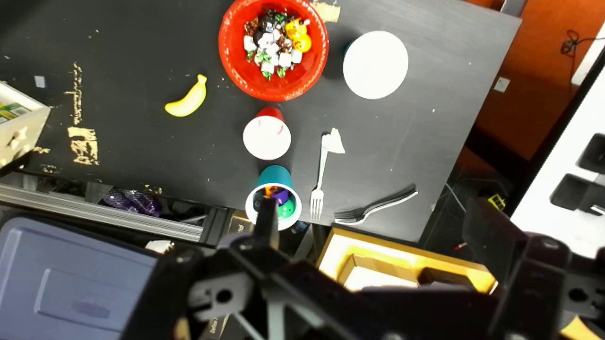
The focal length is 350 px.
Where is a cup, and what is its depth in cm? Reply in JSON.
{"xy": [267, 137], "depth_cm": 59.5}
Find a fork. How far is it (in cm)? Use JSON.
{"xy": [345, 217], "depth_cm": 77.5}
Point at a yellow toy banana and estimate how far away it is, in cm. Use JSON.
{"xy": [181, 107], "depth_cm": 62.2}
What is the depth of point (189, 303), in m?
0.093
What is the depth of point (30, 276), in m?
0.632
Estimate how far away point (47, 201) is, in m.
0.659
